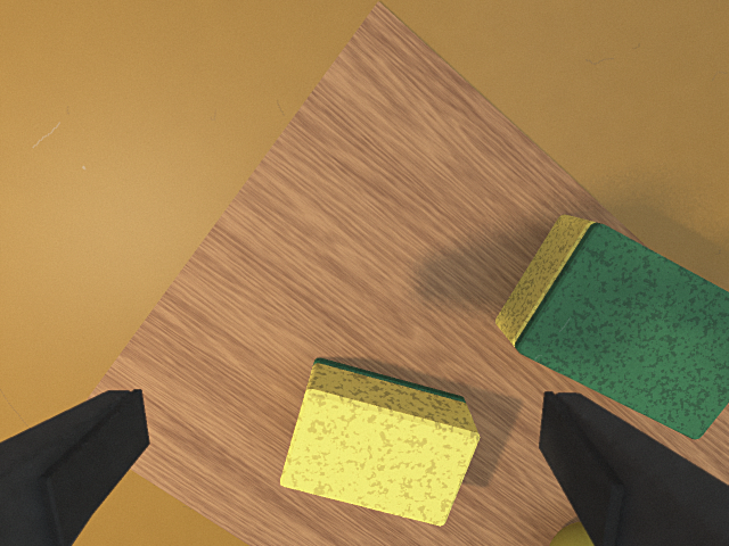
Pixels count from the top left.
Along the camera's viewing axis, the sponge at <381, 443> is 21.1 cm out.
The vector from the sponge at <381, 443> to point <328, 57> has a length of 18.6 cm.
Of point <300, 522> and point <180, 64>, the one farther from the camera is point <300, 522>.
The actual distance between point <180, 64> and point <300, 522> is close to 26.5 cm.
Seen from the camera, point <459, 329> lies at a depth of 23.7 cm.
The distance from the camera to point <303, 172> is 21.7 cm.
